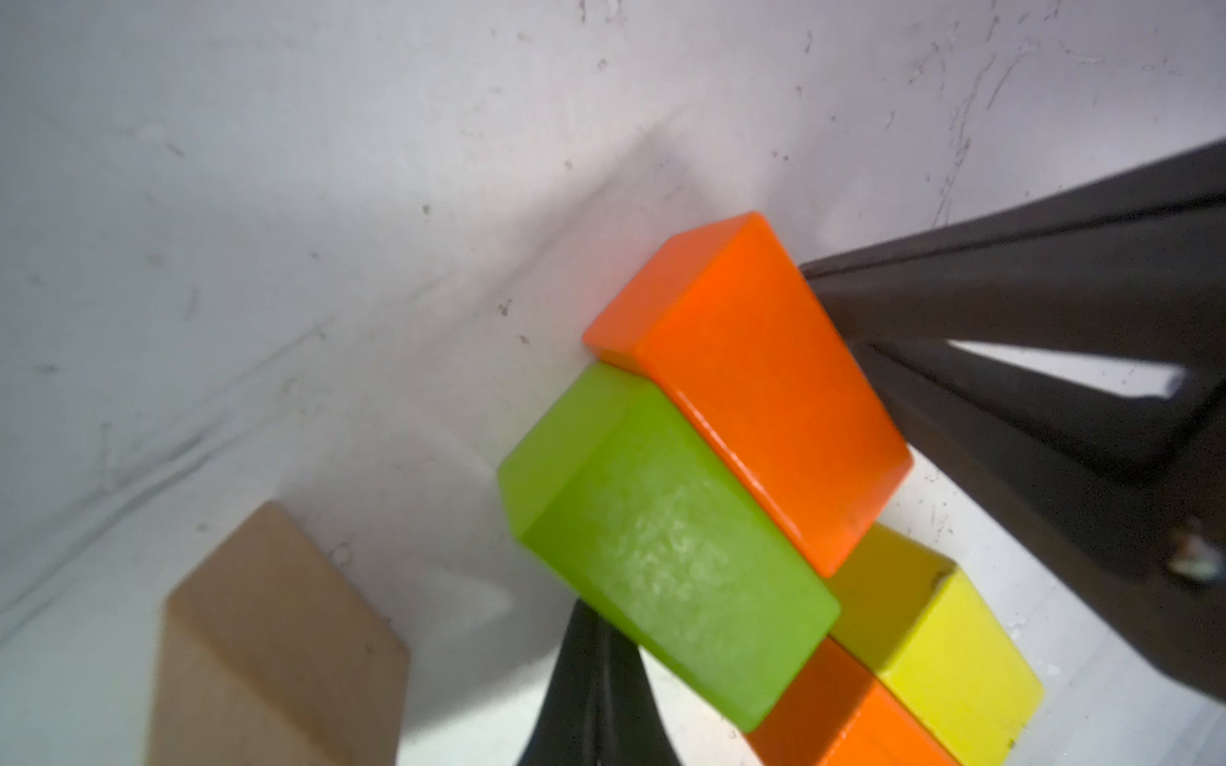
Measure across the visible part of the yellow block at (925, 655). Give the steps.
Actual span ≈ 3.0 cm
Endpoints: (889, 692), (983, 600)
Span in the image = √((983 - 889)² + (692 - 600)²) = 132 px
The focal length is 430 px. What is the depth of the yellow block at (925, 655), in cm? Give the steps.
Distance = focal length · actual span / span in the image = 430 · 3.0 / 132 = 9.8 cm
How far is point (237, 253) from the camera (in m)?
0.070
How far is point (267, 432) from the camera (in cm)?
7.5
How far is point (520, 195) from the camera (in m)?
0.083
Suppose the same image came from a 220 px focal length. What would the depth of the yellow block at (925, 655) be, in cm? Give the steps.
Distance = focal length · actual span / span in the image = 220 · 3.0 / 132 = 5.0 cm
